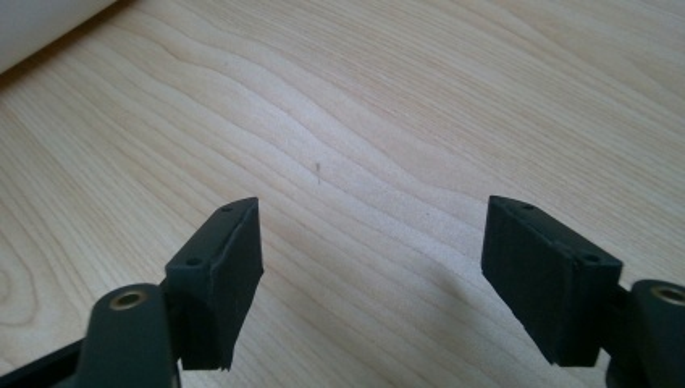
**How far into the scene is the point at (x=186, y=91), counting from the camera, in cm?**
Roughly 16.2 centimetres.

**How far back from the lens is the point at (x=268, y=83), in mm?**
It's 163 millimetres away.

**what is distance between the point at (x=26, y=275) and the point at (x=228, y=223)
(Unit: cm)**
Looks like 9.8 centimetres.

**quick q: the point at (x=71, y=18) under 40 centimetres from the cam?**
yes

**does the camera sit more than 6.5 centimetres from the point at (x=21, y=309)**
yes

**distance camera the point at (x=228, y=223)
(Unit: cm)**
8.2 centimetres from the camera.

